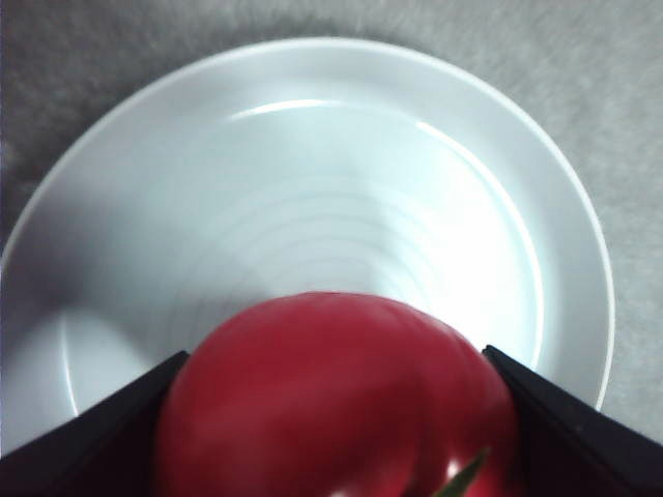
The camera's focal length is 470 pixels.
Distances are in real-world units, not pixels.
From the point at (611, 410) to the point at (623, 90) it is 12.2 cm.
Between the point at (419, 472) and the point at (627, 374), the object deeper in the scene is the point at (627, 374).
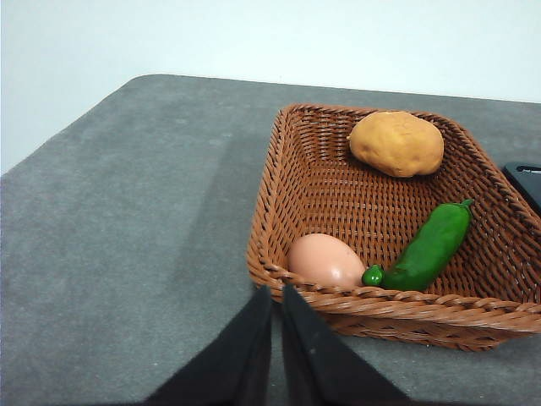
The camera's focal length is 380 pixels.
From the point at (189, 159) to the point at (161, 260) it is 17.1 cm.
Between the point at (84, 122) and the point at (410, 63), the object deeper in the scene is the point at (410, 63).
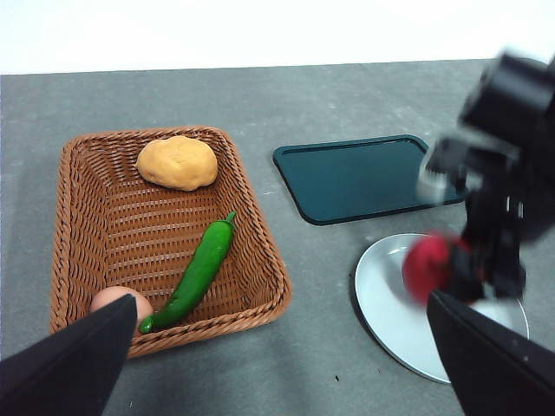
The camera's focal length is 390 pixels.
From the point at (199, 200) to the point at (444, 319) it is 41.7 cm.
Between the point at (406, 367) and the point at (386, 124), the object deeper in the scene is the point at (386, 124).
